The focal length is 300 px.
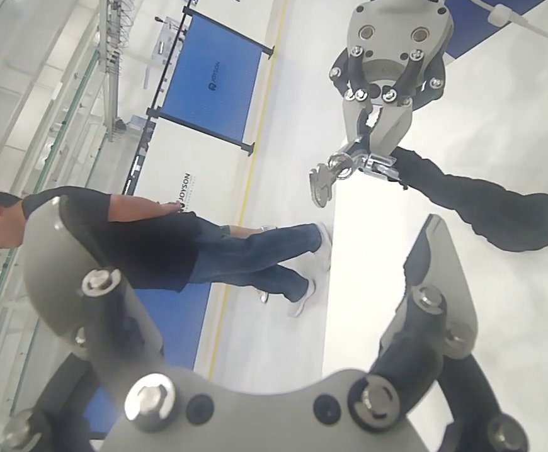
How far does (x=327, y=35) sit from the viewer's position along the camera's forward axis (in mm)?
2369

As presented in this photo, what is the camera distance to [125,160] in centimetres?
562.8

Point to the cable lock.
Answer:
[476, 196]

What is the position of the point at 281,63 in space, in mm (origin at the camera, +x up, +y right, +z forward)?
(1874, 86, 3329)

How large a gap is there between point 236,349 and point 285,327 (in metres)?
0.765

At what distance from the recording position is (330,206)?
5.918ft

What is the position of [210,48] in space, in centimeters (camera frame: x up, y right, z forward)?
(208.0, -74.9, 334.0)

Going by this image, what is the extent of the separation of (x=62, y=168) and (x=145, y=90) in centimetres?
221.3

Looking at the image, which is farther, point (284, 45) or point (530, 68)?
point (284, 45)

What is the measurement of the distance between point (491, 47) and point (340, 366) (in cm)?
54.0

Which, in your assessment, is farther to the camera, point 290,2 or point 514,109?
point 290,2

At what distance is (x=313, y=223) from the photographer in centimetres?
179.8

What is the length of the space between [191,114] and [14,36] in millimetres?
3674

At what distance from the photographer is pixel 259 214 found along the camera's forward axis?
9.111 feet

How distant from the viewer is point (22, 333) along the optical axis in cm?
430.7

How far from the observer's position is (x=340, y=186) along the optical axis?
64.4 cm

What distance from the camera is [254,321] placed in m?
2.356

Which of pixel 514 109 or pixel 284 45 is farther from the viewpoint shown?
pixel 284 45
